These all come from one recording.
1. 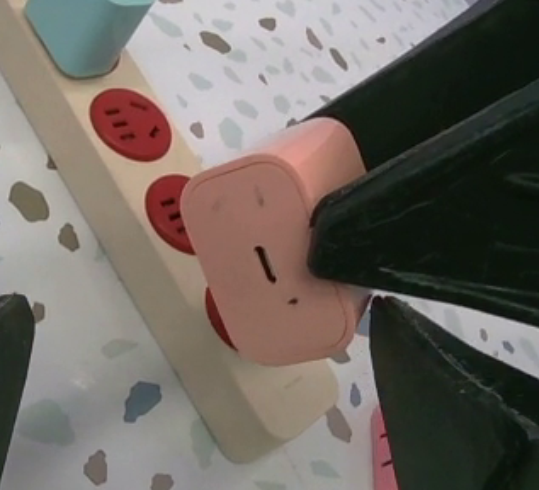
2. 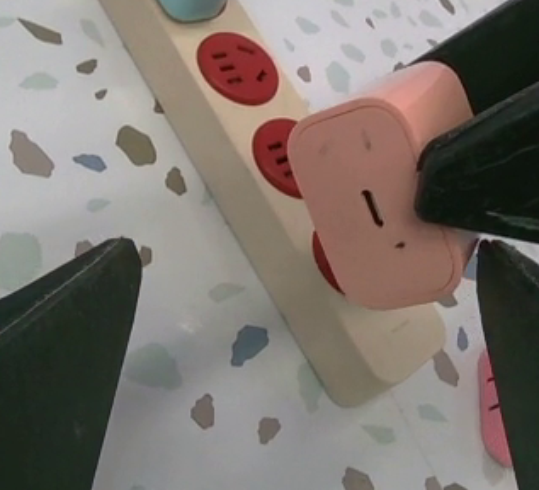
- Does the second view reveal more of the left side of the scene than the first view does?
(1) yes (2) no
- 1
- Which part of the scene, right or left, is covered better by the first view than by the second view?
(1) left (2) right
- 2
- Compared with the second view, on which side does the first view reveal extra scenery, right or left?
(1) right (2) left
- 1
